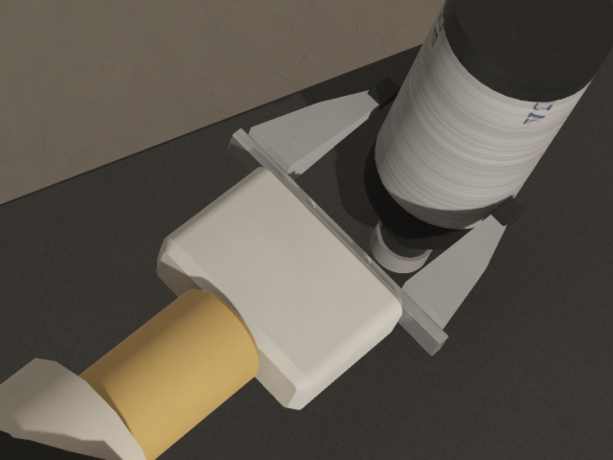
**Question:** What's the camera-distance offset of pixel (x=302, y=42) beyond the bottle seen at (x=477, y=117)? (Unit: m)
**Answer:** approx. 1.032 m

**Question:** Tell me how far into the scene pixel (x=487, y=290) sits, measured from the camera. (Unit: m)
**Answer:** approx. 0.962 m

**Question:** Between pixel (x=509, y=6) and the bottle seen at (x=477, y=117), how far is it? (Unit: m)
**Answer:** approx. 0.048 m

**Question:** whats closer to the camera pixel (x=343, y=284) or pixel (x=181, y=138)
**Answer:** pixel (x=343, y=284)

